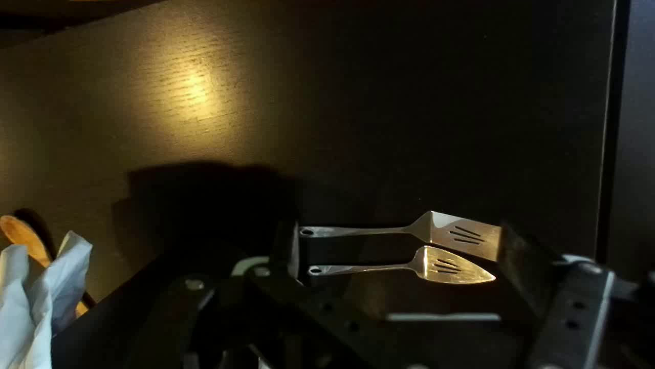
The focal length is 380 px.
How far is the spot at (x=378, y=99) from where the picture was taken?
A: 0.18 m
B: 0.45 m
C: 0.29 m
B
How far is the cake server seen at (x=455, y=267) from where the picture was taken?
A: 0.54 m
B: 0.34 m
A
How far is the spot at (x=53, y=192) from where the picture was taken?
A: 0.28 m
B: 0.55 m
B
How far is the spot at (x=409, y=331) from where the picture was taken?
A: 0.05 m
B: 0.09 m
B
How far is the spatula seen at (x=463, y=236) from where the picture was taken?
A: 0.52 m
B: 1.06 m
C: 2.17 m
A
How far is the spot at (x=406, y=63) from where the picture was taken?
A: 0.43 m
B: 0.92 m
A
